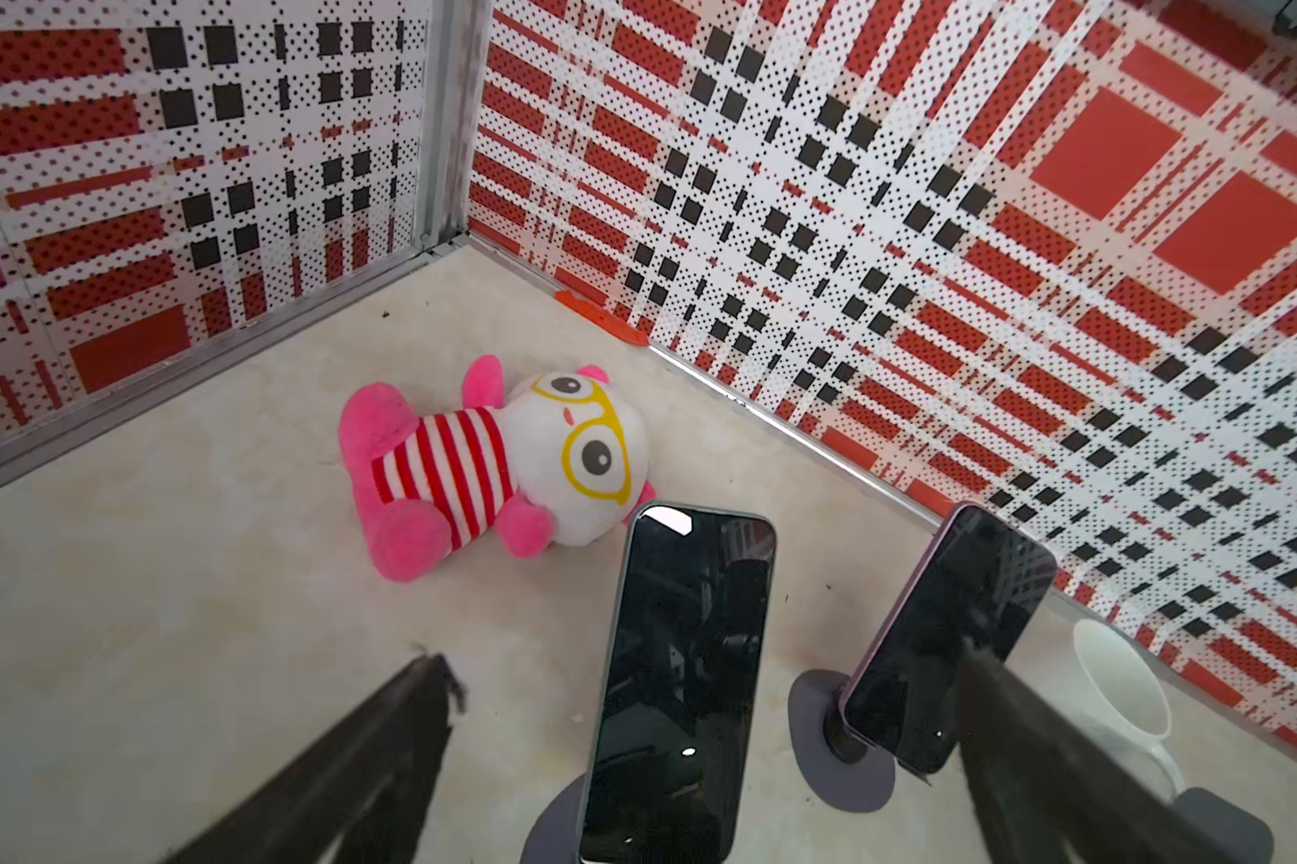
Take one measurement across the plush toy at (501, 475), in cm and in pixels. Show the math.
True span ≈ 12.5 cm
Endpoints: (475, 363), (520, 557)
Span in the image = √((520 − 475)² + (557 − 363)²) = 199 px
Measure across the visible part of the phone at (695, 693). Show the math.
True span ≈ 7.1 cm
Endpoints: (604, 679), (754, 703)
Span in the image = √((754 − 604)² + (703 − 679)²) = 152 px
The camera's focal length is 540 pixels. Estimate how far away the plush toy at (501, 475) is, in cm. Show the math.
Depth = focal length × true span / span in the image = 540 × 12.5 / 199 = 33.9 cm
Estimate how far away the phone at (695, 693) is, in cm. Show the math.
Depth = focal length × true span / span in the image = 540 × 7.1 / 152 = 25.2 cm
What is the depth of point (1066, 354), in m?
0.50
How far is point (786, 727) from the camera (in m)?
0.36
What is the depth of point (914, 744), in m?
0.32
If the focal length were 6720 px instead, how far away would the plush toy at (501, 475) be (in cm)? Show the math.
Depth = focal length × true span / span in the image = 6720 × 12.5 / 199 = 422.1 cm
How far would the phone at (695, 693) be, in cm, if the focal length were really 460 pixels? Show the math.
Depth = focal length × true span / span in the image = 460 × 7.1 / 152 = 21.5 cm
